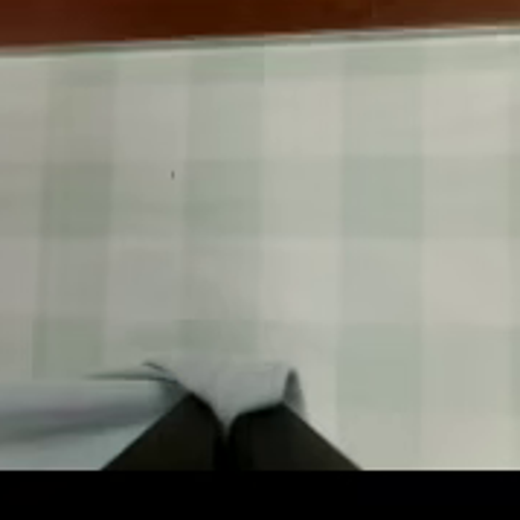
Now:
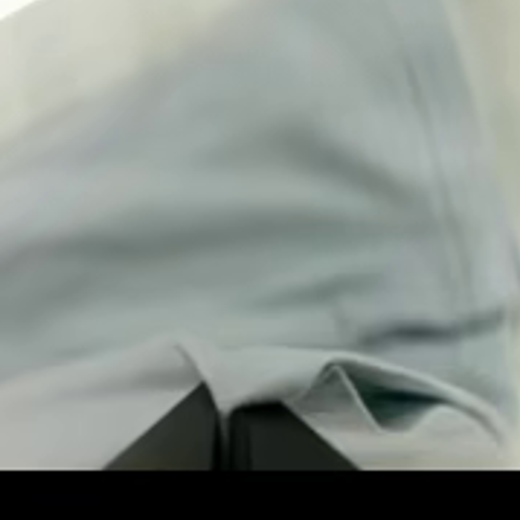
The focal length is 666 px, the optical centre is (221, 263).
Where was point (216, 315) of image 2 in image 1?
out of view
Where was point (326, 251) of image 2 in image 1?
out of view
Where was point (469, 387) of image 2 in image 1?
out of view
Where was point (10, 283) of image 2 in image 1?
out of view
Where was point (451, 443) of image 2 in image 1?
out of view
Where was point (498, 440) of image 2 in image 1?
out of view
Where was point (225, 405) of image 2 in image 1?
moved
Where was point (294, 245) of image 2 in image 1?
out of view
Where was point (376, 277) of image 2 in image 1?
out of view
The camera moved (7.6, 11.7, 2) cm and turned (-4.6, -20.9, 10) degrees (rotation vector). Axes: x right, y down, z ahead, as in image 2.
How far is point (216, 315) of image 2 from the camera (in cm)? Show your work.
Match in image 1: out of view, so can't triangulate
Depth: about 30.9 cm
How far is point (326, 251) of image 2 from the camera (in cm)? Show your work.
Match in image 1: out of view, so can't triangulate
Depth: about 28.7 cm
